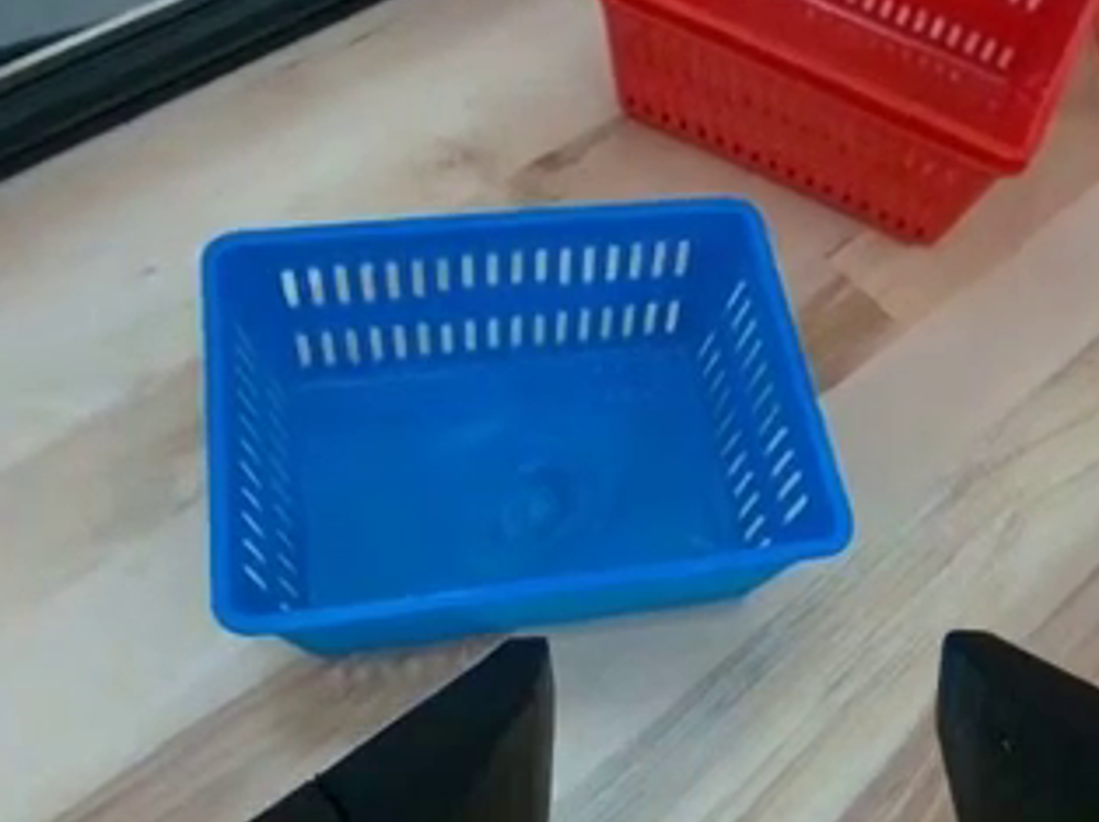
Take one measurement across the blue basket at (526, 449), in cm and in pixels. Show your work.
Real size ~ 15.3 cm
Opposite edges: (213, 448), (813, 401)
Size in pixels = sqrt((813 - 213)**2 + (448 - 401)**2) = 602 px
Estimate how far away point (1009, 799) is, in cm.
9.0
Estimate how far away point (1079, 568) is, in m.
0.36
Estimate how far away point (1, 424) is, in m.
0.34
